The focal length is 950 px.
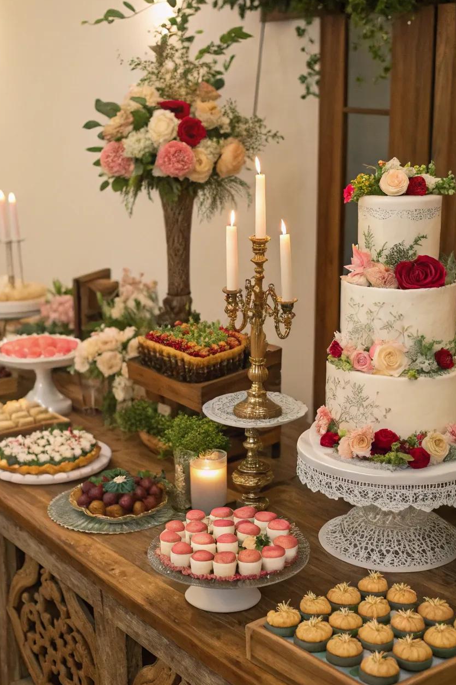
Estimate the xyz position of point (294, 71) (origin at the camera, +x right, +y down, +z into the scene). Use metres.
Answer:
(0.22, -0.89, 3.14)

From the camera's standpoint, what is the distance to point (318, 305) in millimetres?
3194

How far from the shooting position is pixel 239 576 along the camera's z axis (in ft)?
5.96

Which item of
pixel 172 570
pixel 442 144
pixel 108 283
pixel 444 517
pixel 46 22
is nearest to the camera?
pixel 172 570

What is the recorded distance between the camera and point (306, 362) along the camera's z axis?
335cm

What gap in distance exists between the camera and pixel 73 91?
4.46m

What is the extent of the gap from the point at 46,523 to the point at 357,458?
79 centimetres

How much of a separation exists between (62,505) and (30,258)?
119 inches

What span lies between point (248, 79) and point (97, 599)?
1955mm

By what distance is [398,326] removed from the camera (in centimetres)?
195

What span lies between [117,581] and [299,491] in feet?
2.05

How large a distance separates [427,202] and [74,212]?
9.83 feet

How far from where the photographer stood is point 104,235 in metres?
4.47

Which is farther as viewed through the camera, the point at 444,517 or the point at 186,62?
the point at 186,62

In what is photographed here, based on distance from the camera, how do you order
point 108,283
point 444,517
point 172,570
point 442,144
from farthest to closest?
1. point 108,283
2. point 442,144
3. point 444,517
4. point 172,570

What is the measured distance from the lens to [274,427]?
8.66ft

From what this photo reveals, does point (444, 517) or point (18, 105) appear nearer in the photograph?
point (444, 517)

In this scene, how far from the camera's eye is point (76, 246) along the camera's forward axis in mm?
4730

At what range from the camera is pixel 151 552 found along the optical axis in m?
1.95

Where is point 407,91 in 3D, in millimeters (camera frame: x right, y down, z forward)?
(512, -713, 2713)

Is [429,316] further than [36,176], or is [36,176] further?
[36,176]

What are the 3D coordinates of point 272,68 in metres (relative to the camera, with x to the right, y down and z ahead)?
(0.15, -0.93, 3.23)

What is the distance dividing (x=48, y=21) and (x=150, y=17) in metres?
0.99
